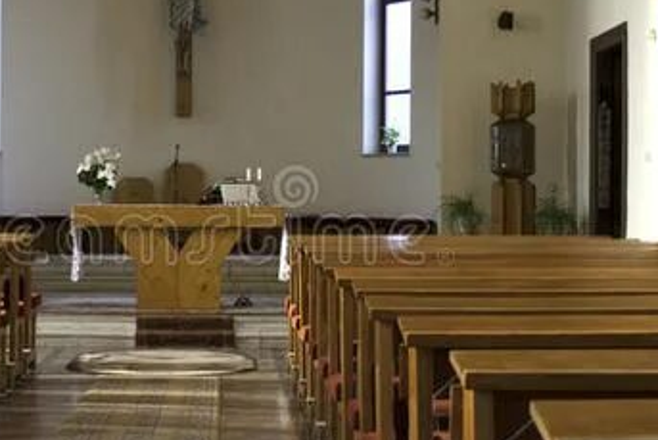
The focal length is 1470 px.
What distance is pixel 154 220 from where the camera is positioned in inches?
379

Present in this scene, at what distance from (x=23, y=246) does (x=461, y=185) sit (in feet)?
19.9

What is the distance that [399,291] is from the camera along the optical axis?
13.4 feet

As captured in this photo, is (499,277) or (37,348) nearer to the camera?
(499,277)

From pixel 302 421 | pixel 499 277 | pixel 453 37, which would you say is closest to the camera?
pixel 499 277

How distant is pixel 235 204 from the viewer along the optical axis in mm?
10095

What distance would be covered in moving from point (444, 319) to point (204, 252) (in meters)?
6.61

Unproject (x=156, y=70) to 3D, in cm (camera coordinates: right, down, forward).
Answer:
(-183, -159, 1547)

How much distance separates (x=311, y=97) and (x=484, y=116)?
2539 millimetres

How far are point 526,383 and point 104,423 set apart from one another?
437 cm

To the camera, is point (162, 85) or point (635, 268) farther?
point (162, 85)

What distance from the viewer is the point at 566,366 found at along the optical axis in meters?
2.43

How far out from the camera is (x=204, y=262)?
9.77m

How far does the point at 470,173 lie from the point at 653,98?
11.3 feet

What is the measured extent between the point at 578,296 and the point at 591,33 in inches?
346

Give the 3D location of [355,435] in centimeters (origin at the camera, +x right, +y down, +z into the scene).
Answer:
(8, 64, 443)

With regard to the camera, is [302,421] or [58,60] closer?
[302,421]

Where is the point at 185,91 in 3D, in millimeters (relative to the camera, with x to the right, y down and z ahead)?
(-1502, -1345, 15266)

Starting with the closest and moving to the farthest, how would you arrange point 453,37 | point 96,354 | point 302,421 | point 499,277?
point 499,277 < point 302,421 < point 96,354 < point 453,37

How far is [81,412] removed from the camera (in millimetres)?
6793

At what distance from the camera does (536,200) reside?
1310cm

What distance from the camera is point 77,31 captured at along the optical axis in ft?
50.3

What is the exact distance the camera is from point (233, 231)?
31.9 feet
